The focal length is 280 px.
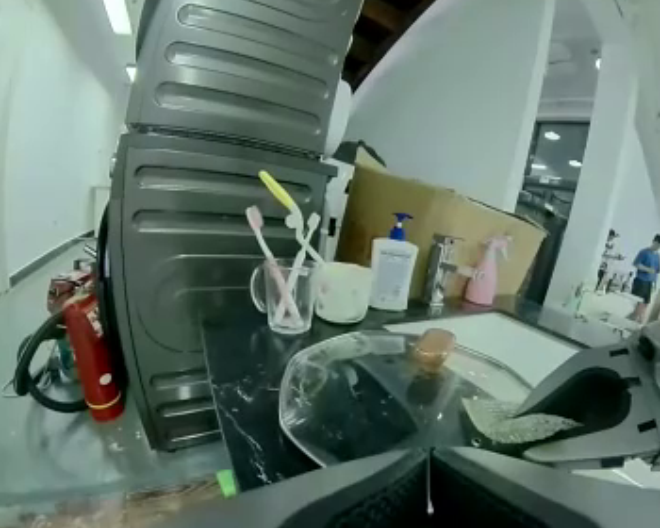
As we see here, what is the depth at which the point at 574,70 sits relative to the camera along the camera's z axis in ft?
10.586

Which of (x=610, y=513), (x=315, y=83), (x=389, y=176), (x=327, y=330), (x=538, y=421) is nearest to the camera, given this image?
(x=610, y=513)

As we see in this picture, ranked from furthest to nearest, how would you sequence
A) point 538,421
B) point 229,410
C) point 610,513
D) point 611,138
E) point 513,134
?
point 611,138, point 513,134, point 229,410, point 538,421, point 610,513

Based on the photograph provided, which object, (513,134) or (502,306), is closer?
(502,306)

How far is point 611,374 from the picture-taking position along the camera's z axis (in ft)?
0.427

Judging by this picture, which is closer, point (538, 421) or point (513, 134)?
point (538, 421)

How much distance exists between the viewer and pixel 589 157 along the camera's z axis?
1338 mm

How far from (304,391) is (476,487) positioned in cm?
24.2

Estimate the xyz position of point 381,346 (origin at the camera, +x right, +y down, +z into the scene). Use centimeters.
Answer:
(7.3, 12.0, 40.1)

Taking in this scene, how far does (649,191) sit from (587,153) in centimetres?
399.3

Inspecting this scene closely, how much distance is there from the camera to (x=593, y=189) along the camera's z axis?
1.313 metres

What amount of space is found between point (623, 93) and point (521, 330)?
199.5 cm

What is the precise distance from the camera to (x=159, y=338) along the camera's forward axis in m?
0.706

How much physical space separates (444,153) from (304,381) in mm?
1493

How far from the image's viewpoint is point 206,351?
1.161 ft

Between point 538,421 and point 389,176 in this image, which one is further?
point 389,176

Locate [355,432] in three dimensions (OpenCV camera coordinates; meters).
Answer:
(0.016, 0.147, 0.225)

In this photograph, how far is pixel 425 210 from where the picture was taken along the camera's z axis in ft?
2.421

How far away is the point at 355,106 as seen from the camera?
2.320m

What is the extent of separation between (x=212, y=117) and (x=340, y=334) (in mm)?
560

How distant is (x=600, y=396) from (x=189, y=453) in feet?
3.471

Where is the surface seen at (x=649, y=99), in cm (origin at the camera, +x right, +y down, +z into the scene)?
(289.4, -187.9, 153.2)

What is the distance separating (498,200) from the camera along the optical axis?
1126 millimetres
